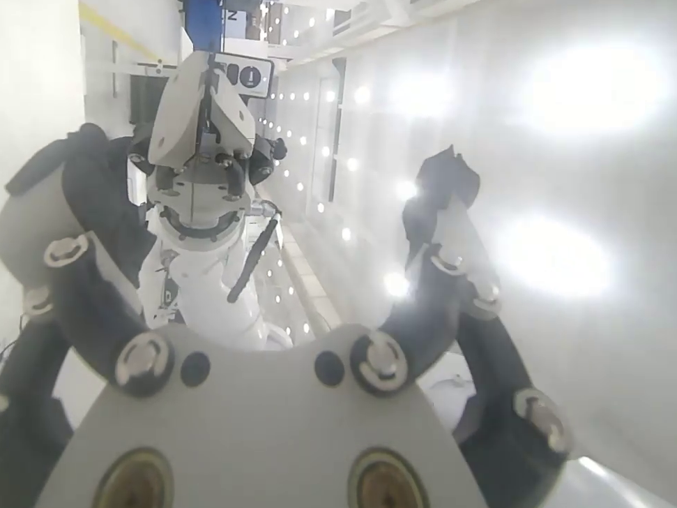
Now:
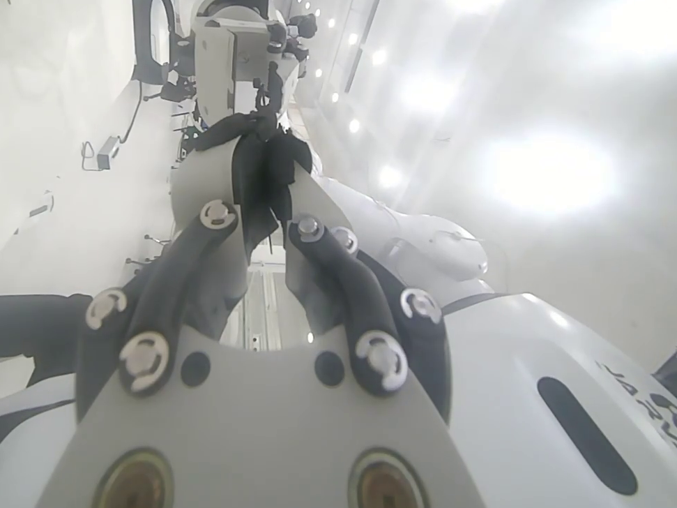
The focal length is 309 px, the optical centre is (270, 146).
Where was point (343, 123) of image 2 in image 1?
[335, 233]
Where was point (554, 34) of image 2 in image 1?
[499, 124]
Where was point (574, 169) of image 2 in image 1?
[576, 247]
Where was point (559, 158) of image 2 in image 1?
[557, 237]
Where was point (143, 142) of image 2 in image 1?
hidden
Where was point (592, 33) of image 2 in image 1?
[529, 119]
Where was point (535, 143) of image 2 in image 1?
[526, 225]
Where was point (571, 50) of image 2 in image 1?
[519, 135]
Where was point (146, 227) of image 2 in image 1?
hidden
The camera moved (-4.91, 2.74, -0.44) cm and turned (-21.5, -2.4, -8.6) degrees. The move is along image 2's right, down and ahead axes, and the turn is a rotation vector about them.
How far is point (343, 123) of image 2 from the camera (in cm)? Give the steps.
Same point in image 1: (335, 233)
Lens distortion: small
With the camera's turn undone = (335, 233) rotated by (21.5, 2.4, 8.6) degrees = (341, 125)
Shift in x = 341 − 343 = -2 px, too small to triangulate
Estimated depth ≈ 613.7 cm
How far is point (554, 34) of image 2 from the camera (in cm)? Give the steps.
Same point in image 1: (499, 124)
Lens distortion: small
With the camera's turn undone = (499, 124) rotated by (21.5, 2.4, 8.6) degrees = (550, 38)
Shift in x = 550 − 554 = -4 px, too small to triangulate
Estimated depth ≈ 344.7 cm
